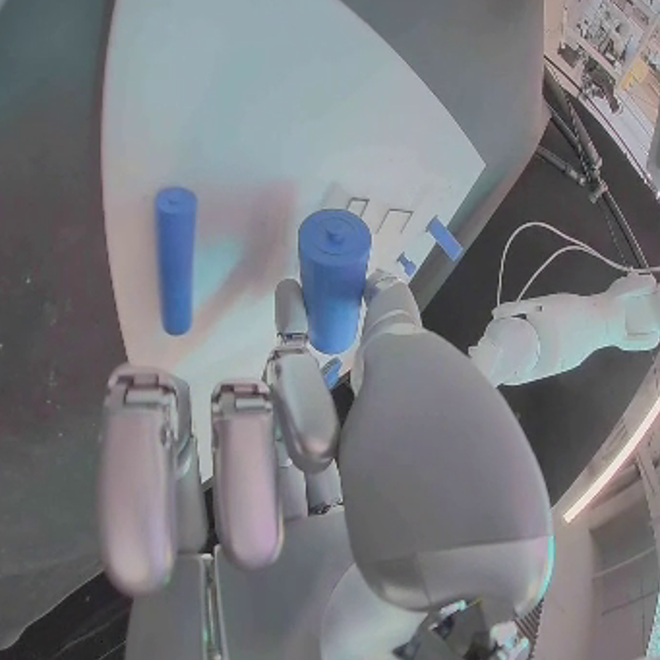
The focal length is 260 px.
**Question:** Under 6 in from the camera, the thin blue peg at x=177, y=260?
**Answer:** yes

**Question:** Which of the surface at x=190, y=103 and the surface at x=566, y=339 is at the greater distance from the camera?
**Answer:** the surface at x=566, y=339

**Question:** How far is the surface at x=330, y=126 from where the picture was taken, in inches? A rough figure will do.
**Answer:** 4 in

**Question:** whats closer to the camera the surface at x=227, y=210 or the surface at x=448, y=111
**Answer:** the surface at x=227, y=210

